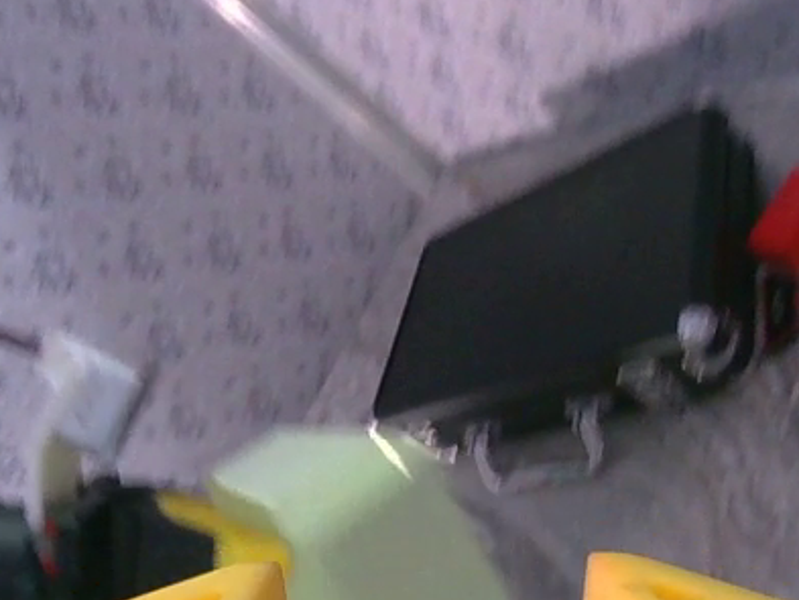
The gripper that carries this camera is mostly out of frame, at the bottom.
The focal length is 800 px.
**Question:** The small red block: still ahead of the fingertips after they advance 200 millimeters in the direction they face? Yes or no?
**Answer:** yes

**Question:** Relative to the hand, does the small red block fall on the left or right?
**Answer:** right

